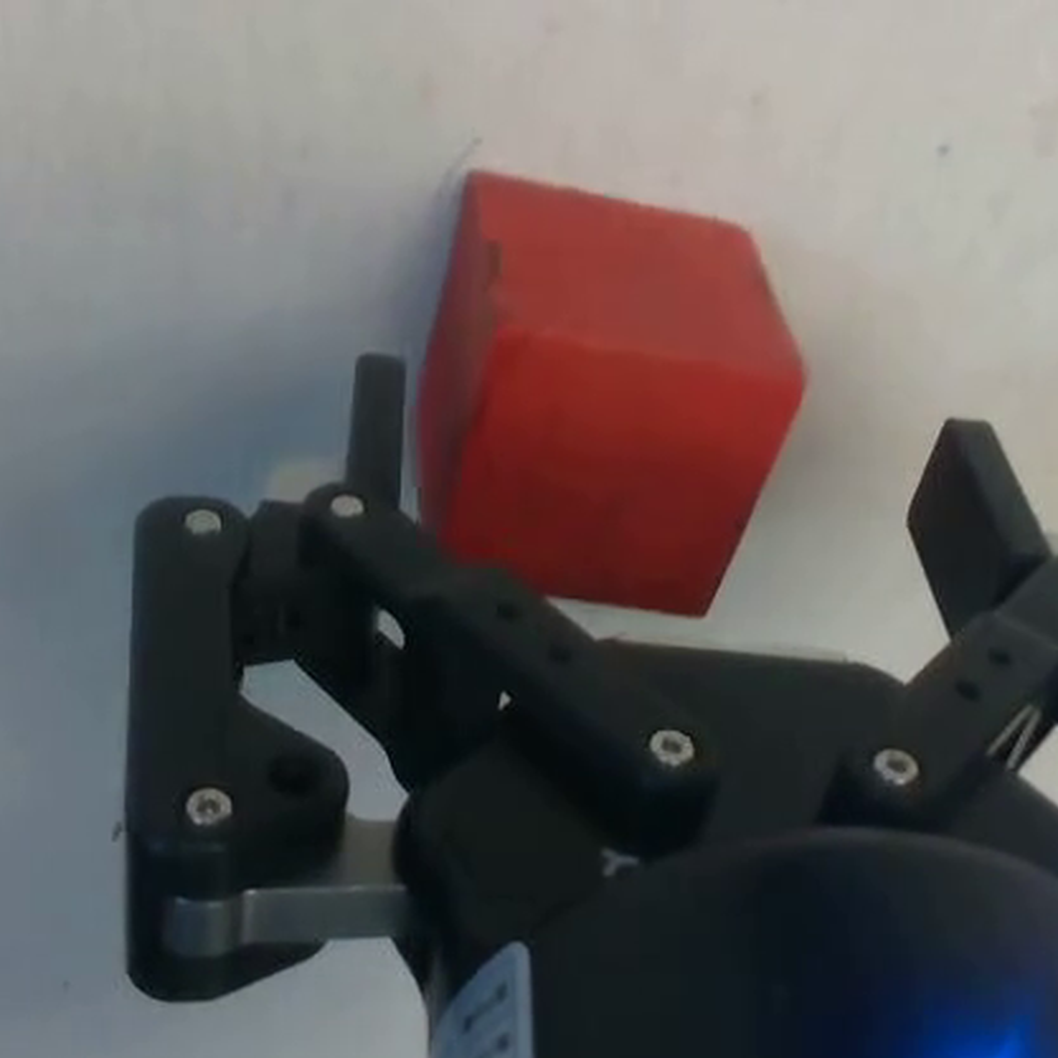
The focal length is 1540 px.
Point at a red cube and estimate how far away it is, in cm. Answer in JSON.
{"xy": [615, 369], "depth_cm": 22.4}
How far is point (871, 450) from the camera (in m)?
0.301
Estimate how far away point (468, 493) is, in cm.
23.7
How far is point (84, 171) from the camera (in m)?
0.254
